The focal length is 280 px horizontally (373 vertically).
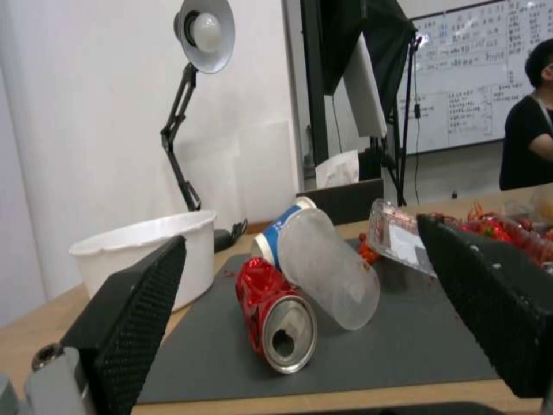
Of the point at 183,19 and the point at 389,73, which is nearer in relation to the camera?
the point at 183,19

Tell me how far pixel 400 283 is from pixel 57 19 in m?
1.11

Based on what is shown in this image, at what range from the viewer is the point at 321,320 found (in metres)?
0.32

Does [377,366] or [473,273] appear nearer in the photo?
[473,273]

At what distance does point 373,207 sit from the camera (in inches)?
18.39

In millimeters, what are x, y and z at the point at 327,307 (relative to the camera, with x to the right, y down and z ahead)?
(56, 76, 298)

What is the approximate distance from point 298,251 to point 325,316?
0.07m

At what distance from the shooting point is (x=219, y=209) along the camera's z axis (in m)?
0.88

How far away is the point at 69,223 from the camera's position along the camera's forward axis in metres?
0.95

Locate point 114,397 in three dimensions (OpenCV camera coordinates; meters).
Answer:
(-0.042, 0.037, 0.074)

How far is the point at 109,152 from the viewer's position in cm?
90.3

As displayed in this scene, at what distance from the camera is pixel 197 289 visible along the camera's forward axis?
43.9cm

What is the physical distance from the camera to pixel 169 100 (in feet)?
2.83

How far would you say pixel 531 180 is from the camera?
165.4 cm

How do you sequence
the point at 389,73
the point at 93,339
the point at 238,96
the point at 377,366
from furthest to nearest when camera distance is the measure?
the point at 389,73 → the point at 238,96 → the point at 377,366 → the point at 93,339

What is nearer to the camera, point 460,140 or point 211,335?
point 211,335

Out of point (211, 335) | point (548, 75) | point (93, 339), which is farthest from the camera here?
point (548, 75)

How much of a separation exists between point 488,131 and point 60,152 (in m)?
2.94

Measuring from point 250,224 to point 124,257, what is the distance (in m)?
0.48

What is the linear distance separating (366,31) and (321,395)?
4.297 ft

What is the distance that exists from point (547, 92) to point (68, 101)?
7.862ft

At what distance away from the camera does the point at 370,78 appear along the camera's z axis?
124.3cm

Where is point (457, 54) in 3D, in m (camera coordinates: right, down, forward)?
(1.524, -0.983, 2.311)
